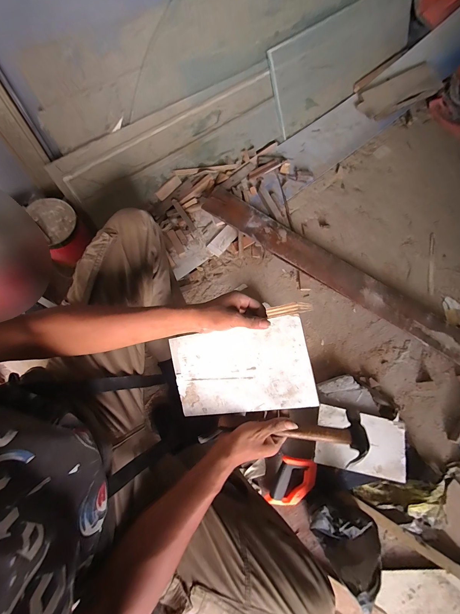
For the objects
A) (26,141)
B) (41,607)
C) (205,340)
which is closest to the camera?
(41,607)

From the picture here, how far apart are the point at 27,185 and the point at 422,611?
1.569m

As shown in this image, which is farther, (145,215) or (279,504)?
(279,504)

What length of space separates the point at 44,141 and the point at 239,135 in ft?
2.179

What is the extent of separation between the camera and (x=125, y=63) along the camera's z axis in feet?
2.327

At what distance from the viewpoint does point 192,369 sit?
1.564ft

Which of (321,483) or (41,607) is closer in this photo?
(41,607)

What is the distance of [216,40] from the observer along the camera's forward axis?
0.816 m

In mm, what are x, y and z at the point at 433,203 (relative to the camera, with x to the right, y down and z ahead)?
(875, -441, 1136)

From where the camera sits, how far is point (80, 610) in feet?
1.006

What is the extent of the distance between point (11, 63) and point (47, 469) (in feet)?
2.756

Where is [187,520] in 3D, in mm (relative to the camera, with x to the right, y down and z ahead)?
(-61, 307, 363)

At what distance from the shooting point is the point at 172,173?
90.6 cm

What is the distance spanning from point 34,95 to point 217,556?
105.0 centimetres

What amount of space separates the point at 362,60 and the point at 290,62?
463mm

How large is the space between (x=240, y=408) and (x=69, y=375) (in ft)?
0.981

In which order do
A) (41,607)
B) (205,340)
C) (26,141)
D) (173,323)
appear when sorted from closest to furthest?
(41,607) → (173,323) → (205,340) → (26,141)

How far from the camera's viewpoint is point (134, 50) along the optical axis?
27.83 inches

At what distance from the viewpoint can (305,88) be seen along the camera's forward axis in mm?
1106

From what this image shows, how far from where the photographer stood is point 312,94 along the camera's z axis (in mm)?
1136

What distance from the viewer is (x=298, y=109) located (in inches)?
44.51

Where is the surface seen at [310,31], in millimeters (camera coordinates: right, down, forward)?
(306, -1052, 1018)
